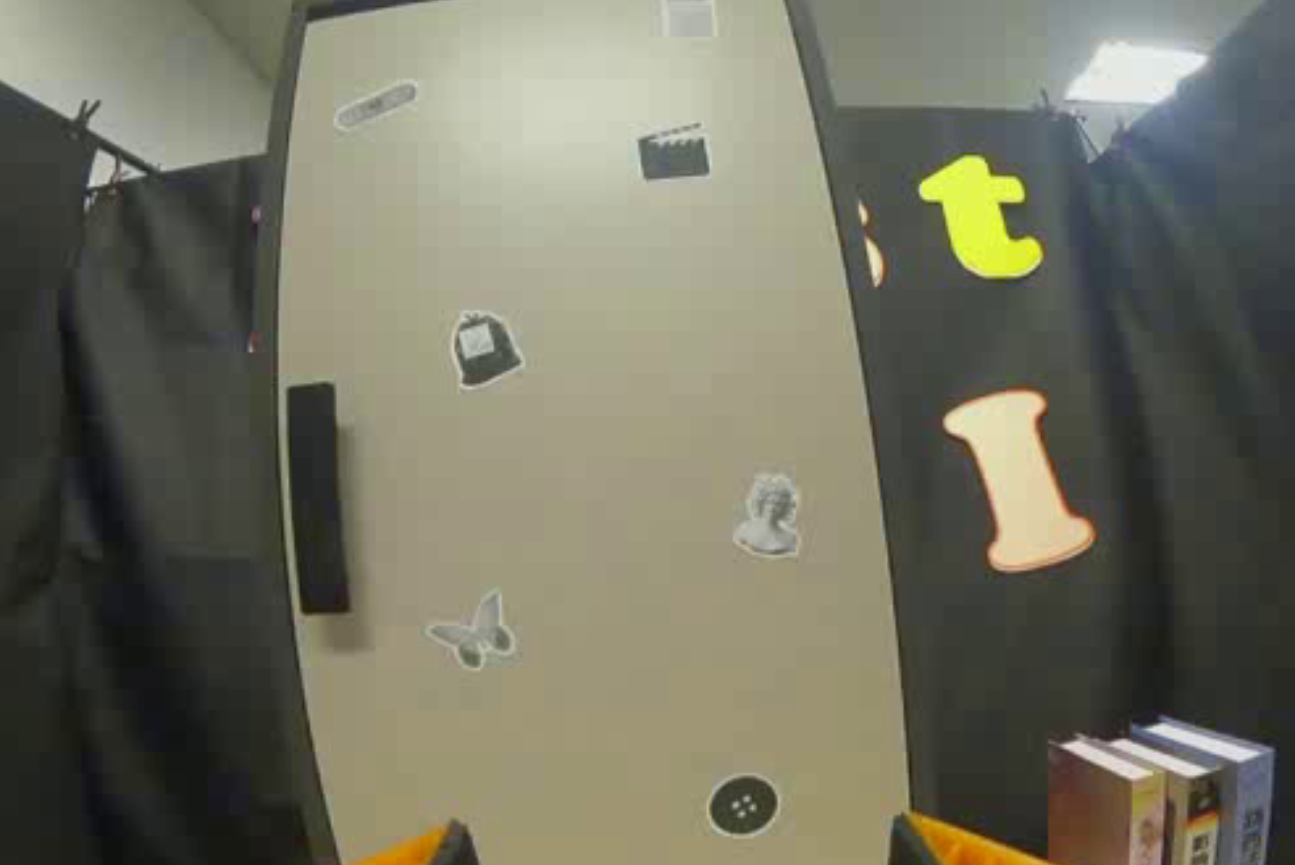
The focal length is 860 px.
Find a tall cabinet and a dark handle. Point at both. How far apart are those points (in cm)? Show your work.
Tall cabinet: pixel (592, 519), depth ≈ 44.4 cm
Dark handle: pixel (319, 500), depth ≈ 42.8 cm
Difference across the image ≈ 14.6 cm
Depth difference = 44.4 - 42.8 = 1.6 cm
Straight-line distance = √(difference across the image² + depth difference²) = √(14.6² + 1.6²) = 14.7 cm
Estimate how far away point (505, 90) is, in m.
0.47
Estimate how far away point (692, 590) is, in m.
0.44
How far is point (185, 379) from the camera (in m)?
1.18
